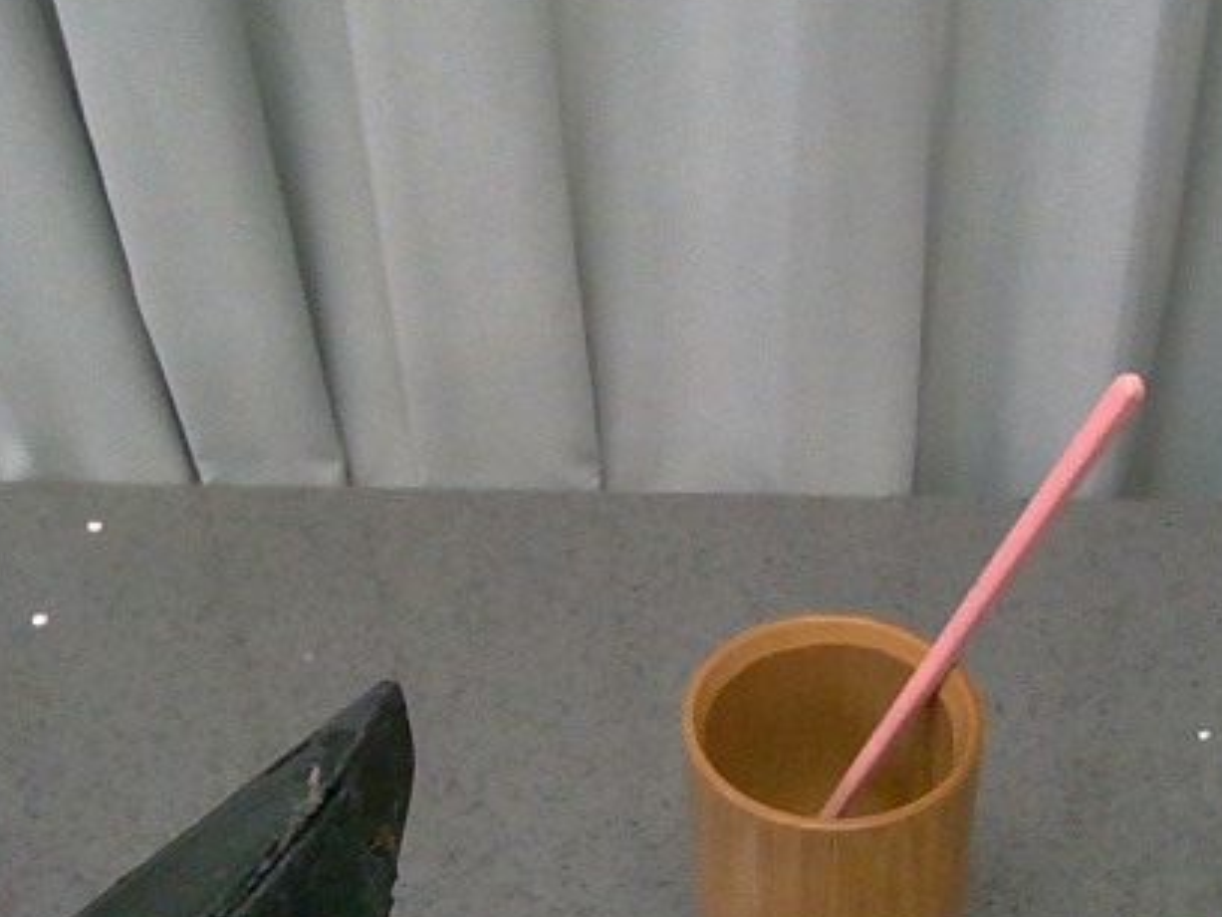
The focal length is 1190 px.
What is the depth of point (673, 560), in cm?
59.0
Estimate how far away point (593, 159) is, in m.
0.585
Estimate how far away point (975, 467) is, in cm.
67.6
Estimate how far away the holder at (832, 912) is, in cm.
31.9
